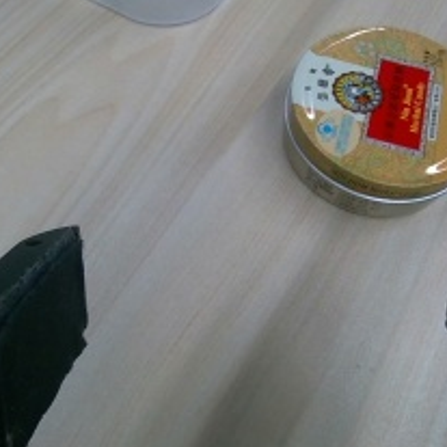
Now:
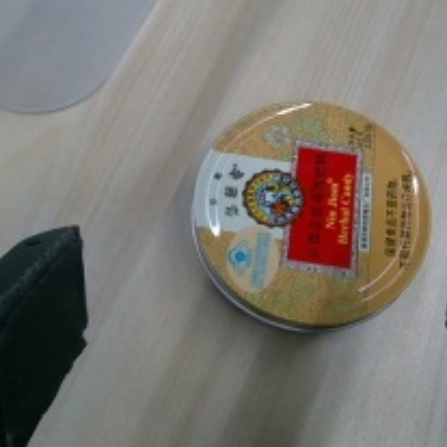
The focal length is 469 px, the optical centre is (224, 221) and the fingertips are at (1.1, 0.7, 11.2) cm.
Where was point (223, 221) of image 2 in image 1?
[315, 102]
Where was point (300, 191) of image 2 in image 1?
[380, 90]
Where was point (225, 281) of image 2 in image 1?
[314, 145]
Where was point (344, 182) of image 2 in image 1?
[417, 88]
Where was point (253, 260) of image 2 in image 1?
[338, 133]
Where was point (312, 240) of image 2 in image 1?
[388, 126]
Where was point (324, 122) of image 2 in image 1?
[404, 44]
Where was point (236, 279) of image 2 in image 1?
[323, 144]
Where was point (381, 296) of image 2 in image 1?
[444, 173]
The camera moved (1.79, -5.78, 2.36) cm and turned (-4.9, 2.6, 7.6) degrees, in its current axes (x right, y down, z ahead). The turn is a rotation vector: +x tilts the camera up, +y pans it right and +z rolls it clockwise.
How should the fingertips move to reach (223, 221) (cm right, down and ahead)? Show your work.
Same point in image 1: (315, 102)
Lens distortion: small
Without the rotation = (315, 102) rotated by (4.9, -2.6, -7.6) degrees = (276, 49)
Disparity in y = 49 − 221 = -172 px
Pixels from centre = 49 − 221 = -172 px
Depth = (focal length × move down − pixels from centre × move ahead) ÷ disparity = (469 × (-5.78) − (-172) × 2.36) ÷ (-172) = (-2710.82 − (-405.92)) ÷ (-172) = -2304.9 ÷ (-172) = 13.4 cm
Right of the camera = (x − centre x) × depth ÷ focal length = (223 − 224) × 13.4 ÷ 469 = 0.0 cm
Down from the camera = (y − centre y) × depth ÷ focal length = (221 − 221) × 13.4 ÷ 469 = 0.0 cm
Offset = (right, down, depth) − fingertips = (0.0, 0.0, 13.4) − (1.1, 0.7, 11.2) = (-1.1, -0.7, 2.2) cm
Between the fingers? no
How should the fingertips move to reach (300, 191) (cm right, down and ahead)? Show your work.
Same point in image 1: (380, 90)
Lens distortion: small
Without the rotation = (380, 90) rotated by (4.9, -2.6, -7.6) degrees = (339, 29)
Disparity in y = 29 − 191 = -162 px
Pixels from centre = 29 − 221 = -192 px
Depth = (focal length × move down − pixels from centre × move ahead) ÷ disparity = (469 × (-5.78) − (-192) × 2.36) ÷ (-162) = (-2710.82 − (-453.12)) ÷ (-162) = -2257.7 ÷ (-162) = 13.9 cm
Right of the camera = (x − centre x) × depth ÷ focal length = (300 − 224) × 13.9 ÷ 469 = 2.3 cm
Down from the camera = (y − centre y) × depth ÷ focal length = (191 − 221) × 13.9 ÷ 469 = -0.9 cm
Offset = (right, down, depth) − fingertips = (2.3, -0.9, 13.9) − (1.1, 0.7, 11.2) = (1.2, -1.6, 2.7) cm
Between the fingers? no
